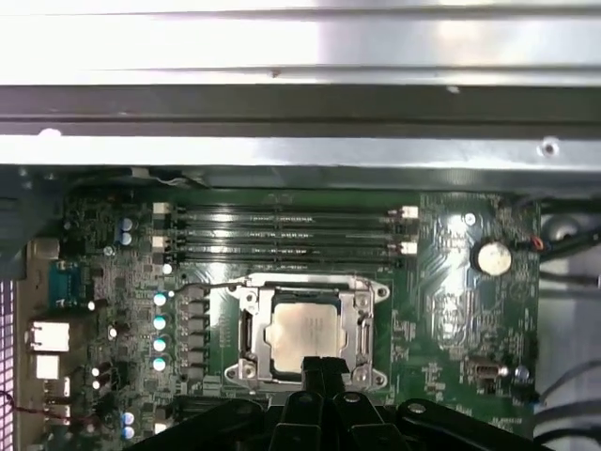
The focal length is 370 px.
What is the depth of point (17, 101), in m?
0.089
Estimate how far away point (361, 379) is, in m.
0.232
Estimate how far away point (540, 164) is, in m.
0.084
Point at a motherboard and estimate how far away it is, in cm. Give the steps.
Pixel: (192, 296)
Opposite edges: (42, 317), (536, 326)
Size in pixels = sqrt((536 - 42)**2 + (326 - 317)**2) = 494 px
True size ~ 30.7 cm
Depth = focal length * true size / size in pixels = 370 * 30.7 / 494 = 23.0 cm
